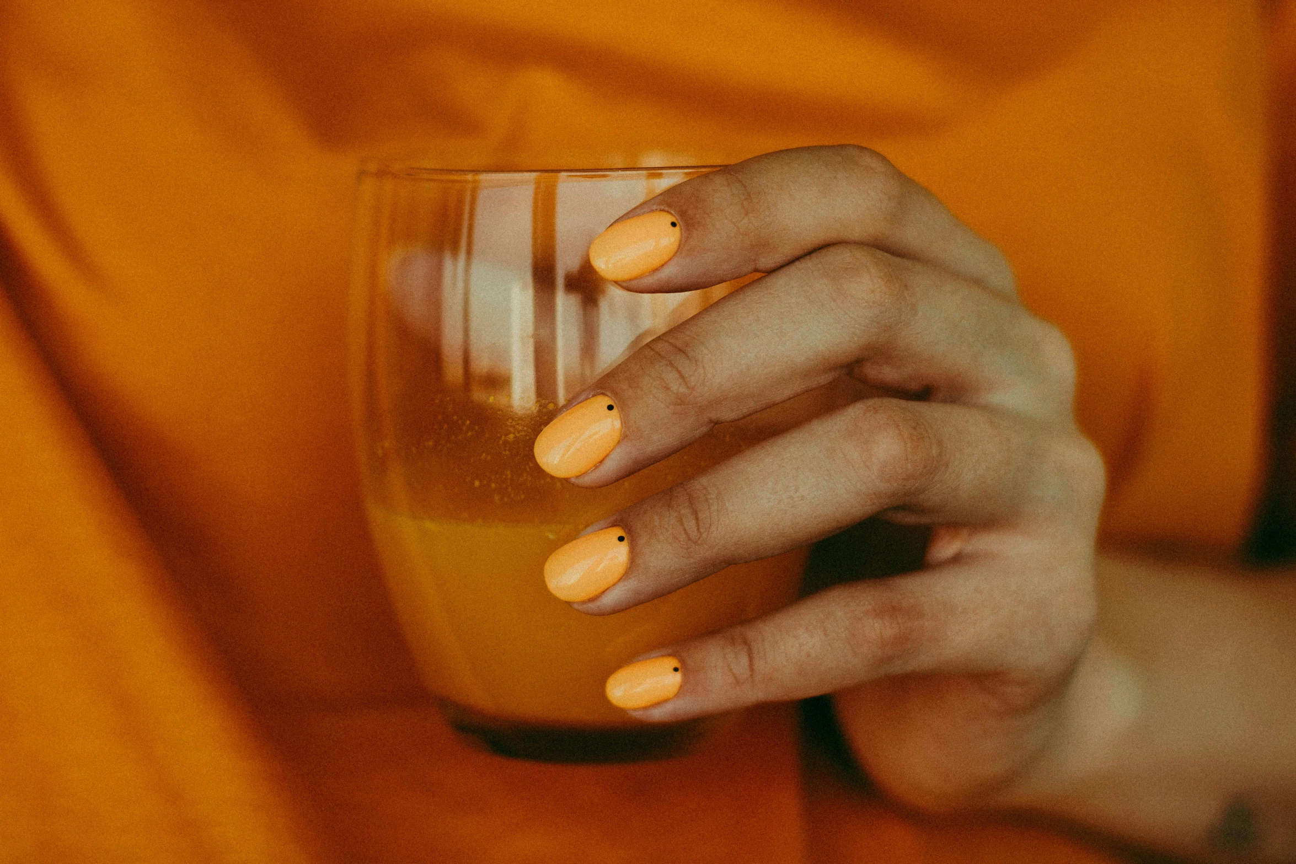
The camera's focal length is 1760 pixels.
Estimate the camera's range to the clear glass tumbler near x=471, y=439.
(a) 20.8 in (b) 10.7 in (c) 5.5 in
b
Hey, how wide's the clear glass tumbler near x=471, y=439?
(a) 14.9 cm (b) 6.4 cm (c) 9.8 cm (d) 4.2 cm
b
